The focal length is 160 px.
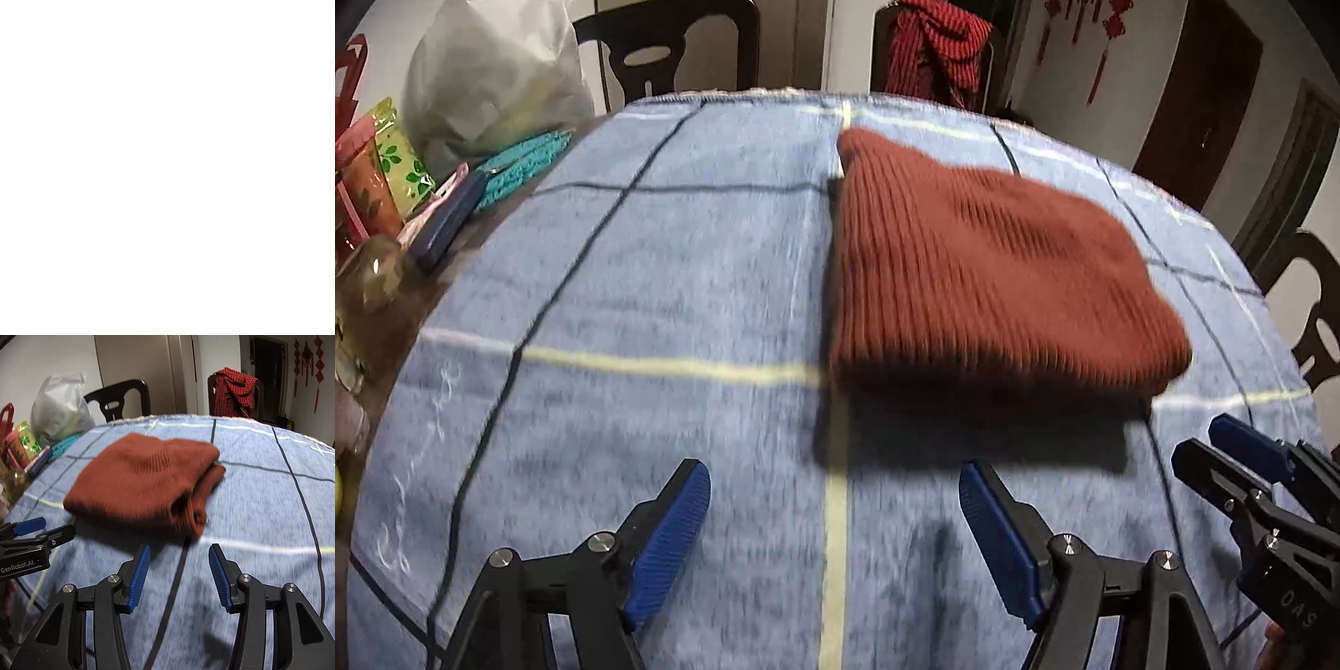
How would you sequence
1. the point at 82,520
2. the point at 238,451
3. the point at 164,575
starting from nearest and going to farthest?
the point at 164,575 → the point at 82,520 → the point at 238,451

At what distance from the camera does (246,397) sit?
2.524ft

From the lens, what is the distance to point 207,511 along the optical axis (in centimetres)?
18.5

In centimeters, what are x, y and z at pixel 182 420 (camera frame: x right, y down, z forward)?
(3.9, -22.6, 39.2)

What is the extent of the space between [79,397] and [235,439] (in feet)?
2.343

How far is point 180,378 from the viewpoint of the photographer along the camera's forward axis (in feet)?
2.499

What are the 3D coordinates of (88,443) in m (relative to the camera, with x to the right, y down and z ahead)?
(-0.236, -0.174, 0.408)

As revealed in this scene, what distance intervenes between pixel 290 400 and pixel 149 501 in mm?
3588

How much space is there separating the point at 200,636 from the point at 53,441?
2.781ft

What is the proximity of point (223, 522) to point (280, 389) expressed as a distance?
370.2 centimetres

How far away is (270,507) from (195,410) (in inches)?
48.96

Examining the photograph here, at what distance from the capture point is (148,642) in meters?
0.095

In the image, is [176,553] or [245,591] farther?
[176,553]

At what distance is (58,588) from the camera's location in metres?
0.134

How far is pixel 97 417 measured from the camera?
0.728m

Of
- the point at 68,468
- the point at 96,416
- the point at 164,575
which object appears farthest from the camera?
the point at 96,416

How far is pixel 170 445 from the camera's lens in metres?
0.227

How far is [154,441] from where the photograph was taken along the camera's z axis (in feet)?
0.870

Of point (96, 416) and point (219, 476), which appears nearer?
point (219, 476)

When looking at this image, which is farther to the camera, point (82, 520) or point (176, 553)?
point (82, 520)

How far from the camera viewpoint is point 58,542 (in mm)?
134

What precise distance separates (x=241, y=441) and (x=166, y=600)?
32.3cm

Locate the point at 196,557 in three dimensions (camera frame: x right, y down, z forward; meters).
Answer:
(0.028, 0.054, 0.147)
